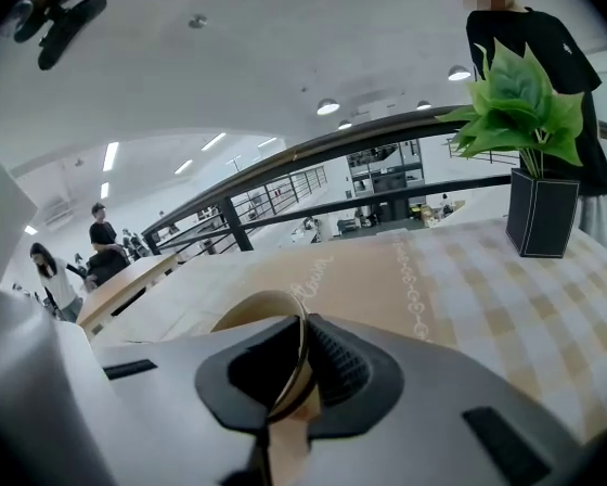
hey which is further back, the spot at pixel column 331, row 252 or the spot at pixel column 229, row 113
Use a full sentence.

Checking the spot at pixel column 331, row 252 against the spot at pixel column 229, row 113, the farther from the camera turns out to be the spot at pixel column 229, row 113.

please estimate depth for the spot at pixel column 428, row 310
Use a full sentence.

The image puts the spot at pixel column 428, row 310 at a depth of 15.4 cm.

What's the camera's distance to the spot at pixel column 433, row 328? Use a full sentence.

The spot at pixel column 433, row 328 appears at a camera distance of 13.5 cm.

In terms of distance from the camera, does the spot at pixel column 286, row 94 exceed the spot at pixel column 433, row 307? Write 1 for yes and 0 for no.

1

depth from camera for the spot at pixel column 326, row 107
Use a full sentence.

In camera coordinates, the spot at pixel column 326, row 107 has a depth of 292.2 cm.

